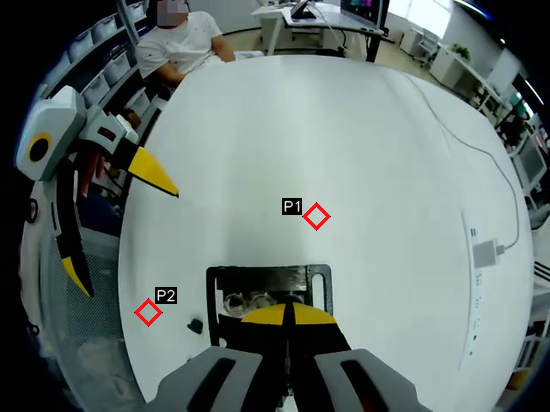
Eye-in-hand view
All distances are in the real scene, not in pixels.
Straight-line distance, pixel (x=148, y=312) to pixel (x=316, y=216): 262 millimetres.
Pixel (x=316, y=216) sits 206 millimetres from the camera.
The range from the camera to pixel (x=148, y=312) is 173 millimetres.
